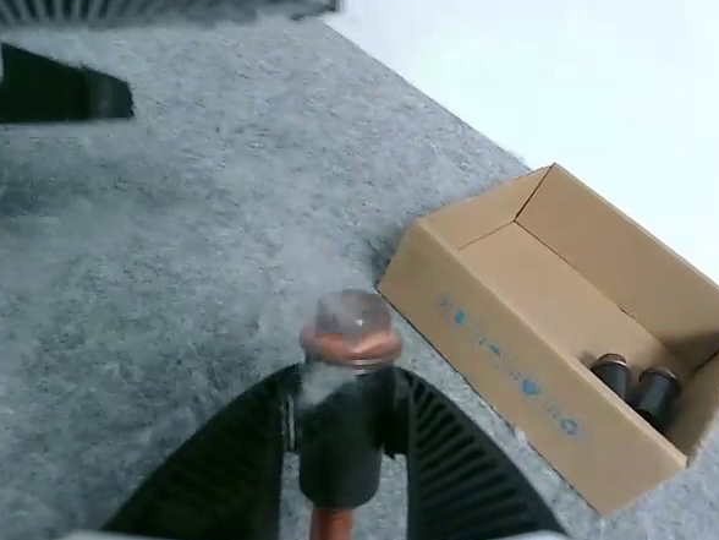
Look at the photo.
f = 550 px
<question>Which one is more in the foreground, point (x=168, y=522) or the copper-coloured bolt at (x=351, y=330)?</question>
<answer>point (x=168, y=522)</answer>
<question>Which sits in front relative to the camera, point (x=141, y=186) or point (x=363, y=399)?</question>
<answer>point (x=363, y=399)</answer>
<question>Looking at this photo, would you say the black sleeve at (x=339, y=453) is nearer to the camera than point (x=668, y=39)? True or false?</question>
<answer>true</answer>
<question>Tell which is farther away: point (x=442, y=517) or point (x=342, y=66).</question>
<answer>point (x=342, y=66)</answer>
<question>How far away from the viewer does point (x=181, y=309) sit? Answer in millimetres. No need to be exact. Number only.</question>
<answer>241</answer>
